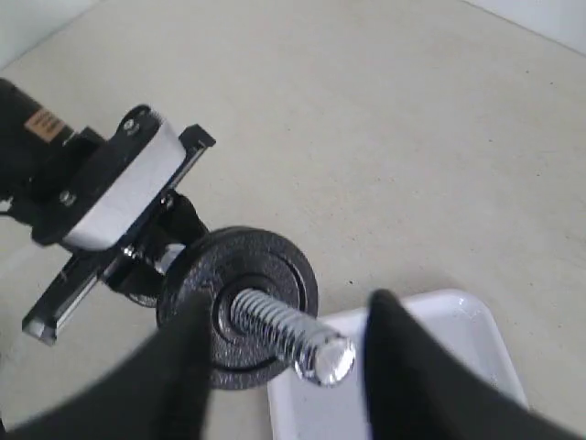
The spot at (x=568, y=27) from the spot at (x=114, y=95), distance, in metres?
0.59 meters

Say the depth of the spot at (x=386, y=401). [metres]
0.09 meters

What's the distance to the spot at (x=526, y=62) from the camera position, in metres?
0.51 meters

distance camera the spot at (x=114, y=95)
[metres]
0.67 meters

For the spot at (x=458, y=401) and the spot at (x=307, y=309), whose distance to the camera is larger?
the spot at (x=307, y=309)

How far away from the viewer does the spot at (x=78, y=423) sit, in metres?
0.06 meters

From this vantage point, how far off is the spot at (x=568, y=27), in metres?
0.50 meters

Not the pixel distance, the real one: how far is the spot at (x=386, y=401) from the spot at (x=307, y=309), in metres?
0.14 meters

